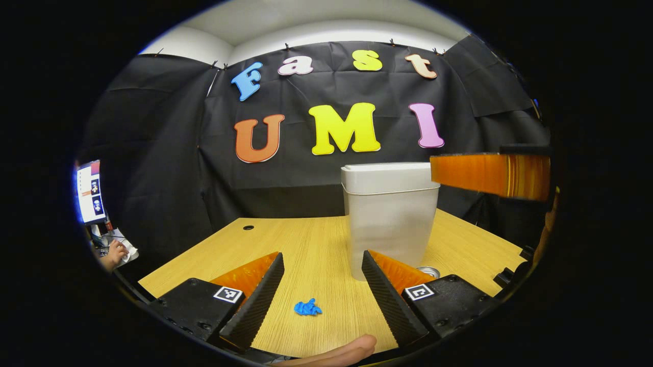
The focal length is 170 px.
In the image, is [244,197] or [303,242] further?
[244,197]

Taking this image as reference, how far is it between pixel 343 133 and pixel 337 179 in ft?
0.77

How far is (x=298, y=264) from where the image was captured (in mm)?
373

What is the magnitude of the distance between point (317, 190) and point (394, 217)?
0.50m

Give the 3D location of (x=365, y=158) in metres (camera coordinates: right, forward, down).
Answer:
(0.178, 0.695, -0.141)

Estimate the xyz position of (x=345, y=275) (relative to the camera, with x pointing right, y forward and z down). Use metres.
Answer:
(0.048, 0.321, 0.231)

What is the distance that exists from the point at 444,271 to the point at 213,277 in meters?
0.57

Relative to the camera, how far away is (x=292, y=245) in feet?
1.58

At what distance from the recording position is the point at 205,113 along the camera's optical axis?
700 mm

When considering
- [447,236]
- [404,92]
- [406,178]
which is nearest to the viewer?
[406,178]

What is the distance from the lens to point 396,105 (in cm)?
64.7

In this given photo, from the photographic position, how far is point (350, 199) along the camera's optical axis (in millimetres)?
260

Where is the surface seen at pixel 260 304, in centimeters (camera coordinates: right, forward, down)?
(-4.1, 7.3, 8.6)

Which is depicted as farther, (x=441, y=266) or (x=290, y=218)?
(x=290, y=218)

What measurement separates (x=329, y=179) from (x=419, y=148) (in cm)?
46.2

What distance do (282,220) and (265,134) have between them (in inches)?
18.85

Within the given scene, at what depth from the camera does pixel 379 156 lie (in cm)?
68.5

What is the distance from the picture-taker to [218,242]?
1.548ft

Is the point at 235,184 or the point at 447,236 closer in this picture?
the point at 447,236

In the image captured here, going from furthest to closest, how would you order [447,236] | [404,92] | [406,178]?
[404,92] > [447,236] > [406,178]

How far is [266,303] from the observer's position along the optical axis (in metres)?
0.08

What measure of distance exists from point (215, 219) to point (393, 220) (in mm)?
916

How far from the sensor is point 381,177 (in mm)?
240
